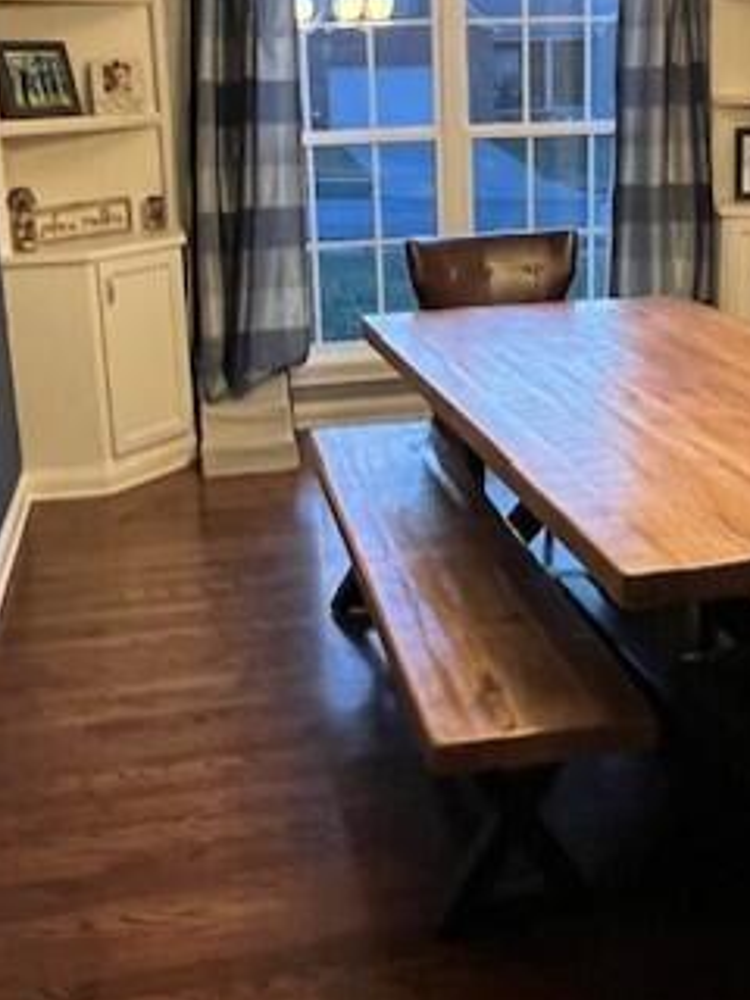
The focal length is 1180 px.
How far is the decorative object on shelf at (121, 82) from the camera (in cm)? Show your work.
Edges: (85, 86), (148, 86)
True size ≈ 22.1 cm
Size in pixels = 148 − 85 = 63 px
Depth = focal length × true size ÷ size in pixels = 1180 × 22.1 ÷ 63 = 413.9 cm
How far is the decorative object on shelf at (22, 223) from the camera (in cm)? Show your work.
Edges: (22, 186), (22, 253)
True size ≈ 22.1 cm
Size in pixels = 253 − 186 = 67 px
Depth = focal length × true size ÷ size in pixels = 1180 × 22.1 ÷ 67 = 389.2 cm
